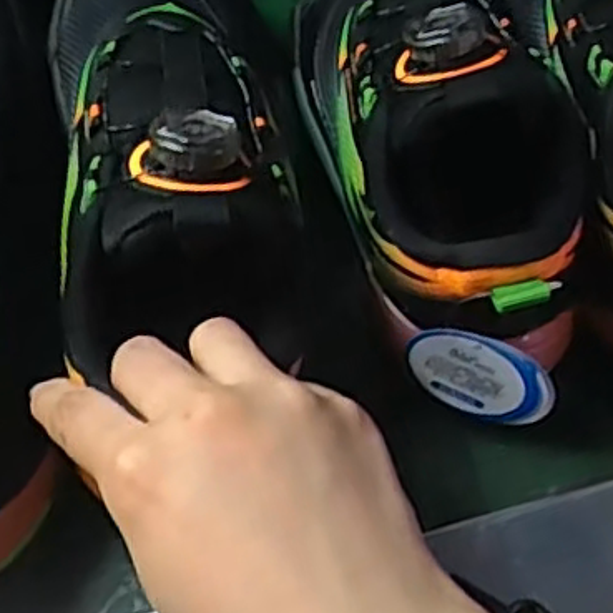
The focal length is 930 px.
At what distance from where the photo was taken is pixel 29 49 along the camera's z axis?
15.90 inches

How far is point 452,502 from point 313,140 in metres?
0.17

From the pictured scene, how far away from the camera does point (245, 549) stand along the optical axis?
0.23m

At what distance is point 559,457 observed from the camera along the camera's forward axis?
0.38 m

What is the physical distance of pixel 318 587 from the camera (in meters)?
0.22

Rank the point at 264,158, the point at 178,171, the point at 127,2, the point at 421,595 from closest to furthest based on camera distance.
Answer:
1. the point at 421,595
2. the point at 178,171
3. the point at 264,158
4. the point at 127,2

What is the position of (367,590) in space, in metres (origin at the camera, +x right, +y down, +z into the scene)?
(0.015, 0.067, 0.223)

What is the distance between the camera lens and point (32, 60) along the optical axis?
40.3cm

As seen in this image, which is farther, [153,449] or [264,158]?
[264,158]

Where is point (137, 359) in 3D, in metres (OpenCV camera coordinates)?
(-0.050, 0.015, 0.279)

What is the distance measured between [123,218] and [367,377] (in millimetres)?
149

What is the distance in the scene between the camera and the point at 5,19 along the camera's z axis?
1.302ft

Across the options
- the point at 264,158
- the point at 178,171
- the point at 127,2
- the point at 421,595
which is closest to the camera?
the point at 421,595

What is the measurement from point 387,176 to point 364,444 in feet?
0.35

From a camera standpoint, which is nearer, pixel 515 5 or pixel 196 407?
pixel 196 407

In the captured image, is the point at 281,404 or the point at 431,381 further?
the point at 431,381

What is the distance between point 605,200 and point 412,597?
170 mm

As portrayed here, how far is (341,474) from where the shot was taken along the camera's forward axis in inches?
9.60

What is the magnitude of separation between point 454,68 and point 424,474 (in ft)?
0.55

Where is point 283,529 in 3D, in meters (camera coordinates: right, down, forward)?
(-0.005, 0.054, 0.231)

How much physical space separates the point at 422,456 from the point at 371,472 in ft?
0.46

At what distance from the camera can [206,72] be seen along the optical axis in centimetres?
34.9

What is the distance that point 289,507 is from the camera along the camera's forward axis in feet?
0.77
